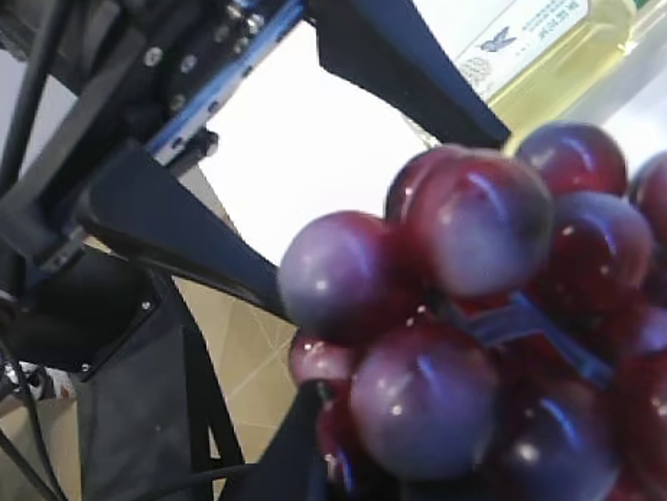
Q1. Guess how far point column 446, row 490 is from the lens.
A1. That's 8.3 centimetres.

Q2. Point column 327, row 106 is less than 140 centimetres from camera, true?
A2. yes

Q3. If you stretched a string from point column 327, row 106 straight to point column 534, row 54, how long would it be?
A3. My estimate is 20.7 centimetres.

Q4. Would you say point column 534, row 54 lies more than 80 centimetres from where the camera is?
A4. no

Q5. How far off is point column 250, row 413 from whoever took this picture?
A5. 149.6 centimetres, roughly.

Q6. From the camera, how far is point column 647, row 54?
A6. Point column 647, row 54 sits about 44.1 centimetres away.

